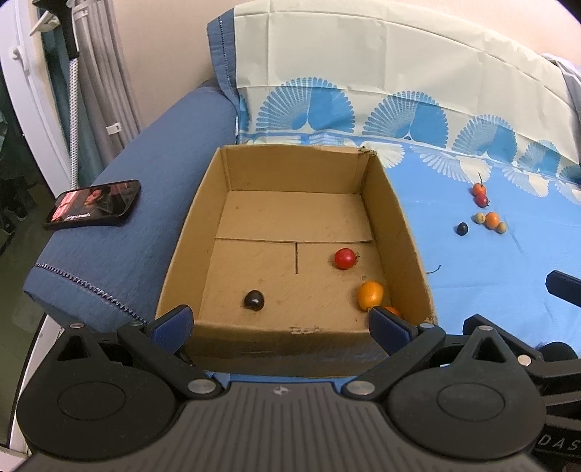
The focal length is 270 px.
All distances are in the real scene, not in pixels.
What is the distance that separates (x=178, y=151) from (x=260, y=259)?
0.237 m

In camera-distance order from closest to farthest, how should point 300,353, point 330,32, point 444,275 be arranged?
point 300,353 → point 444,275 → point 330,32

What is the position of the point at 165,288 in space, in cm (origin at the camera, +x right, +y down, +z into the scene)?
(-12.0, 4.6, 25.3)

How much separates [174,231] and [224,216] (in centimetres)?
12.5

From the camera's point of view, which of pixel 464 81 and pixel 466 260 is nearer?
pixel 466 260

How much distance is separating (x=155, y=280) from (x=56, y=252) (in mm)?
143

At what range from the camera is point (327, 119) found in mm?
669

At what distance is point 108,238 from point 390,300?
37.7cm

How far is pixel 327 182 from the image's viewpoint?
0.496 metres

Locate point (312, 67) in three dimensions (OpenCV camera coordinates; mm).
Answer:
(74, -448, 585)

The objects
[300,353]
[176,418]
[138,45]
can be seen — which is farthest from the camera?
[138,45]

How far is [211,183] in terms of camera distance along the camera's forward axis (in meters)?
0.414

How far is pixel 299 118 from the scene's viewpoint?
67.4 cm

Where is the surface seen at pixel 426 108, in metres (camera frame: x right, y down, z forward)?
(0.399, -0.374, 0.607)

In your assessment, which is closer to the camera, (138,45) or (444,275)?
(444,275)

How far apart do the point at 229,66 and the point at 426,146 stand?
0.598 m

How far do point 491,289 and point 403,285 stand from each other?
237 mm

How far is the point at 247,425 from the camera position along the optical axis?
0.047 metres

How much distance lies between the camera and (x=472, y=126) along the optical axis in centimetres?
60.7

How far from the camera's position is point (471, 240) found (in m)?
0.454

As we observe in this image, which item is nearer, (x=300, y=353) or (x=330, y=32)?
(x=300, y=353)

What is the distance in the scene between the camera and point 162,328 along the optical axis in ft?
0.331

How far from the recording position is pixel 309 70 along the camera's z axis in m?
0.591
